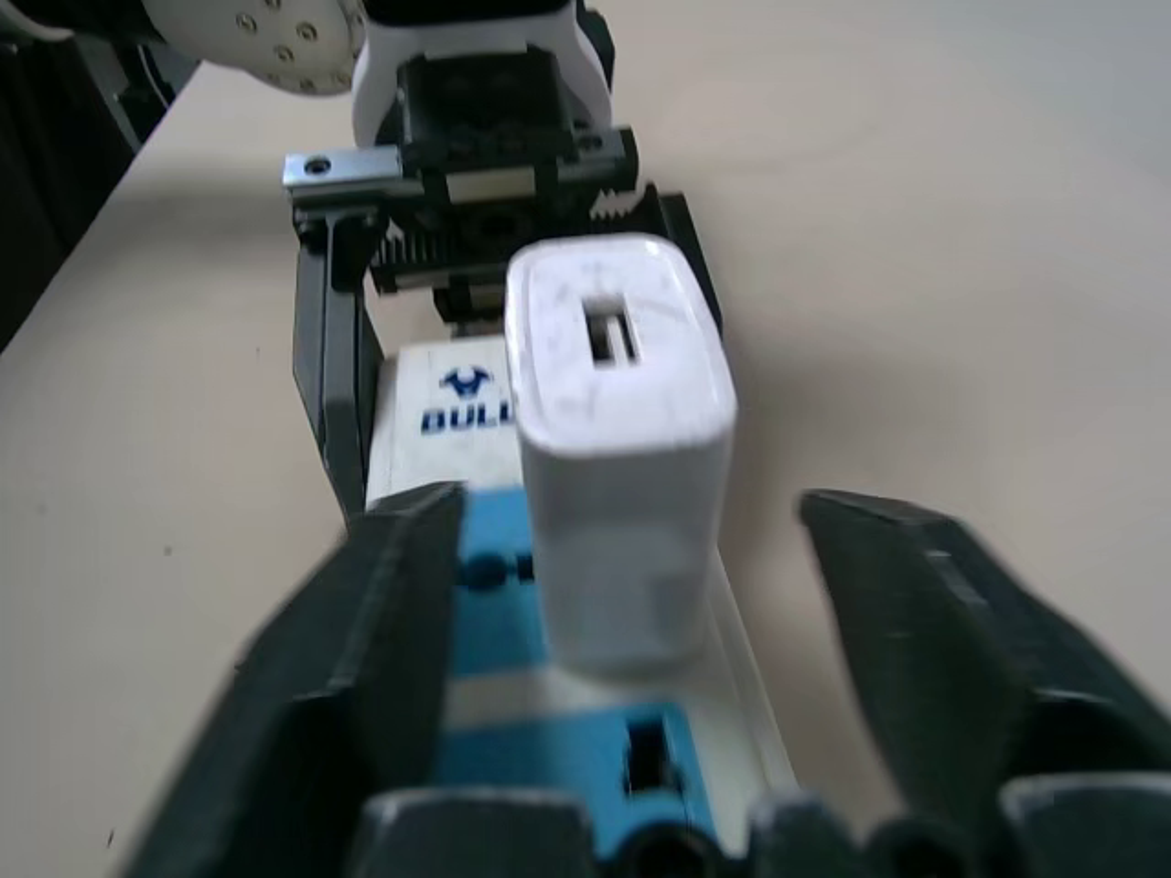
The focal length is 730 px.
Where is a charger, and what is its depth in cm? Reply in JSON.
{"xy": [623, 458], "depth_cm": 7.9}
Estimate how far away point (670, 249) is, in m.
0.103
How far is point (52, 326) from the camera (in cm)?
25.1
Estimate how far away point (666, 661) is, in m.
0.102
